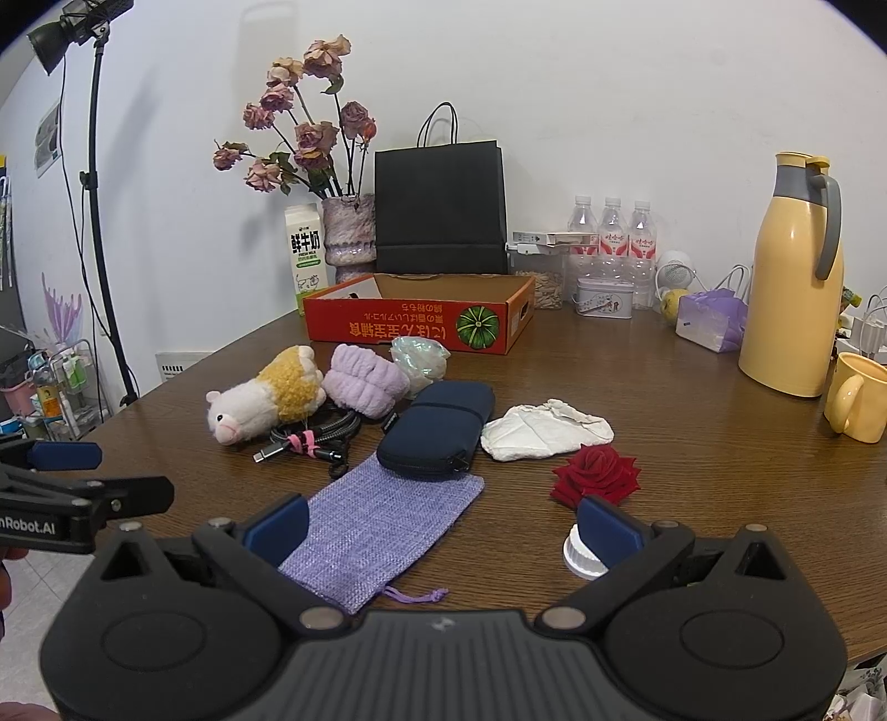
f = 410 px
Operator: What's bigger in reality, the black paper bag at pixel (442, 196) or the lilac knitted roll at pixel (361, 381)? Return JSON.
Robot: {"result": "black paper bag"}
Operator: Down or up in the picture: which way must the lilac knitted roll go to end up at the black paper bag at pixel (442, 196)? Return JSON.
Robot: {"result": "up"}
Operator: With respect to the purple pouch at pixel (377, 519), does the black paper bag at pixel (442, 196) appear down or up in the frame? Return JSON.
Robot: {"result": "up"}
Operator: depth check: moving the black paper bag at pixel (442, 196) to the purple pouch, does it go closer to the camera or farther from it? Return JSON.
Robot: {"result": "closer"}
